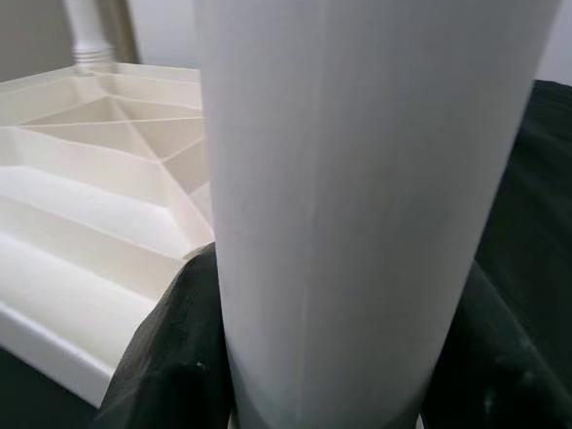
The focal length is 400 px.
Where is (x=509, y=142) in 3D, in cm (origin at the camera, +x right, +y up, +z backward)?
(3.0, 1.0, -5.3)

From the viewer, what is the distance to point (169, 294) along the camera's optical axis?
67 mm

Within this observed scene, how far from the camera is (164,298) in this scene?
0.067 metres

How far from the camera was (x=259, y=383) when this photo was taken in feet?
0.192

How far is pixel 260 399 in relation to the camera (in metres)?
0.059

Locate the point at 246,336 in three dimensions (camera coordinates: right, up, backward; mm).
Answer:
(-6, -17, -56)

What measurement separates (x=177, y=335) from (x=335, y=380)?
0.075 feet

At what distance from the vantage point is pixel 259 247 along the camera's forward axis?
51 millimetres

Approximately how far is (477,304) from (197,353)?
4.1cm

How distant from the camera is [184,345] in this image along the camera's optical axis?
0.180 feet

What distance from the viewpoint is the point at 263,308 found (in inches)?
2.08

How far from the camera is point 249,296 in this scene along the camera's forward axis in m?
0.054

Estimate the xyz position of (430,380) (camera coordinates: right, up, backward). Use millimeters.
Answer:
(22, -25, -61)

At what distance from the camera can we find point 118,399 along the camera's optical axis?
5.4 centimetres
